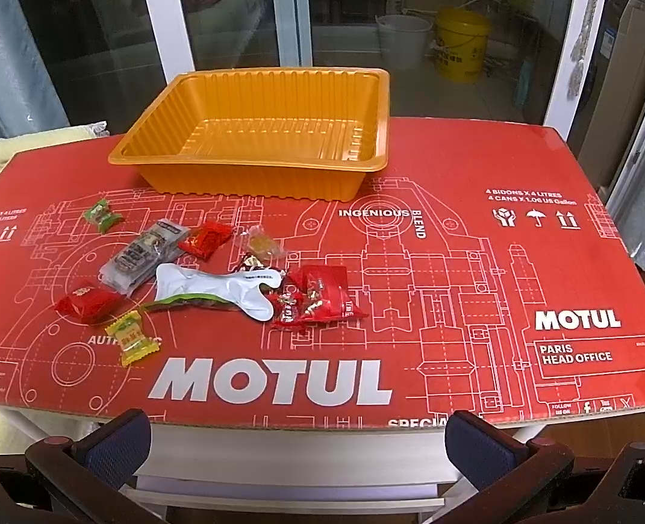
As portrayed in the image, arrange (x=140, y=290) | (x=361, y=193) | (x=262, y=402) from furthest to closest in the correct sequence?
1. (x=361, y=193)
2. (x=140, y=290)
3. (x=262, y=402)

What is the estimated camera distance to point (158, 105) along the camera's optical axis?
48.6 cm

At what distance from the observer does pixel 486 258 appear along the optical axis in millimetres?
391

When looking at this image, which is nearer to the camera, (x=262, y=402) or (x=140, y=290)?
(x=262, y=402)

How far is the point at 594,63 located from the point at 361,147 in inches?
48.44

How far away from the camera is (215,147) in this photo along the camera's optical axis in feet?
1.73

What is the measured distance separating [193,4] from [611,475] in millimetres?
1260

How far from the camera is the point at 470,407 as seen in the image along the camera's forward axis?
11.74 inches

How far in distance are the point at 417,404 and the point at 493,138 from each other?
1.213 ft

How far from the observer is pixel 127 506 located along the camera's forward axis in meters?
0.06

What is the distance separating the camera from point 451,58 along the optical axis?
1182 mm

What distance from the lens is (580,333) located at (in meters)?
0.33

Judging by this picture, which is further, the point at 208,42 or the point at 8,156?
the point at 208,42

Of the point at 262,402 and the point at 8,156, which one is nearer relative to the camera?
the point at 262,402

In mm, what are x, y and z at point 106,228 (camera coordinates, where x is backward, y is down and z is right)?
(-433, -39, -224)

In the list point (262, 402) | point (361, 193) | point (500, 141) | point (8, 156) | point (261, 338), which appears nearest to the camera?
point (262, 402)

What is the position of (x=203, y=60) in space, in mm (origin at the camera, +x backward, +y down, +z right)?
(-1154, -577, -325)

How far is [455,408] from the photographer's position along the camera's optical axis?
0.980 ft

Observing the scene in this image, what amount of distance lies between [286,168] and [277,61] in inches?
35.83

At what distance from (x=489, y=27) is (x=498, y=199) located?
92.8 cm

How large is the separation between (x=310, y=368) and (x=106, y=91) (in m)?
1.46

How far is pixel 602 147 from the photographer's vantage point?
1.43 m

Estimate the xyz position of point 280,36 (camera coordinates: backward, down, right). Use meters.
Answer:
(-1.102, -0.611, -0.104)
